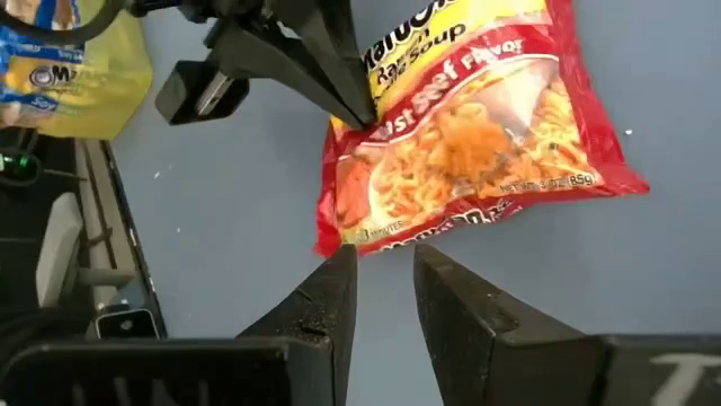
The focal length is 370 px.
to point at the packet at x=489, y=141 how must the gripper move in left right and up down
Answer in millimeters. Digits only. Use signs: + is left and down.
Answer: -42, -26
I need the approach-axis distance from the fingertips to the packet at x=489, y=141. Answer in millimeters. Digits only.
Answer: 49
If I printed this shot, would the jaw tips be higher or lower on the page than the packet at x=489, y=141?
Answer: lower
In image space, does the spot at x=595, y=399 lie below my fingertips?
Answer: yes
